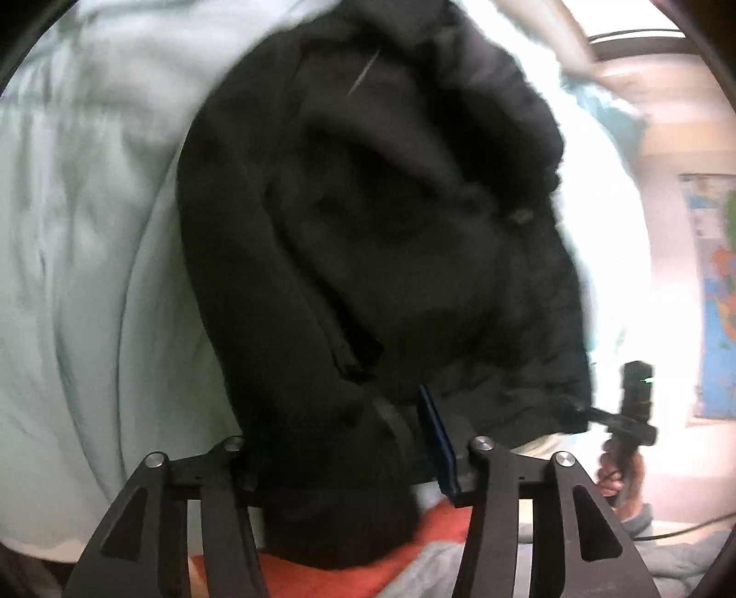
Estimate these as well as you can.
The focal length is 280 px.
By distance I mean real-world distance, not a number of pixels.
1. How far off is the spot at pixel column 172, row 414 from the spot at pixel column 476, row 469?
124 mm.
2. How far off is the spot at pixel column 168, row 378 from the spot at pixel column 291, row 405?
65 mm.
3. How far off is the spot at pixel column 178, row 139 from the spot at pixel column 170, row 421?
135 mm.
4. Compute the depth of the spot at pixel column 170, row 421 in camera coordinates.
101 mm.
5. does the spot at pixel column 172, row 414 exceed 210 mm in distance from the camera
No.
6. For this image, determine the depth of the spot at pixel column 168, row 378.
101 mm.
